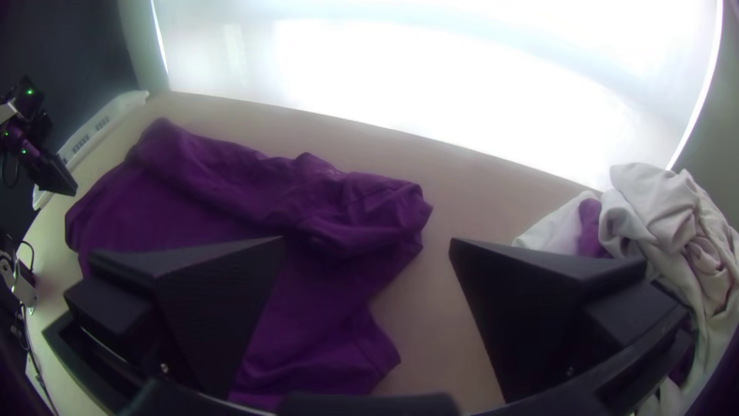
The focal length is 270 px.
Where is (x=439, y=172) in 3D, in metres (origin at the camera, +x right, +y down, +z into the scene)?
(0.098, -0.006, 0.365)

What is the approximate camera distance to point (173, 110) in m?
0.52

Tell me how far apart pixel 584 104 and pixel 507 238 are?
41.9 centimetres

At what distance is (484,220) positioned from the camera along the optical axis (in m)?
0.30

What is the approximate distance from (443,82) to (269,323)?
57.2 cm

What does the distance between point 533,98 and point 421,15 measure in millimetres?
306

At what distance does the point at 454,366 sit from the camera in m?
0.18

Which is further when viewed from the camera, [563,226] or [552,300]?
[563,226]

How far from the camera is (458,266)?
0.316ft

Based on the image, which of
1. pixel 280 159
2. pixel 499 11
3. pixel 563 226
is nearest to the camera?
pixel 563 226

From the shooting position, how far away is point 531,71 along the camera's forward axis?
0.46 m

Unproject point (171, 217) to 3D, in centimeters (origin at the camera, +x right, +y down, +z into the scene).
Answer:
(-26.5, 5.5, 27.6)

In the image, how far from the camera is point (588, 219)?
8.25 inches

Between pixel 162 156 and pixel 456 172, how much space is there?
47.5cm

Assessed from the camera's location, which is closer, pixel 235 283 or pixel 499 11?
pixel 235 283

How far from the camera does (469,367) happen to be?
179 mm

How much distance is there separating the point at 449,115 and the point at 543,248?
17.73 inches

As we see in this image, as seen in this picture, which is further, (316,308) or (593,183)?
(593,183)

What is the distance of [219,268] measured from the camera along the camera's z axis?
0.06 m

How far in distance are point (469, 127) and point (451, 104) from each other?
0.07m

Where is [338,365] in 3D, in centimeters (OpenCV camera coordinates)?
(-2.3, 13.3, 15.1)

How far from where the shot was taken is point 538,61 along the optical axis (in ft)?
1.43

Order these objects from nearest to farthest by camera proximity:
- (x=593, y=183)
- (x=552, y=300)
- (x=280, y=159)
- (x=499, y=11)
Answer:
(x=552, y=300) → (x=280, y=159) → (x=499, y=11) → (x=593, y=183)
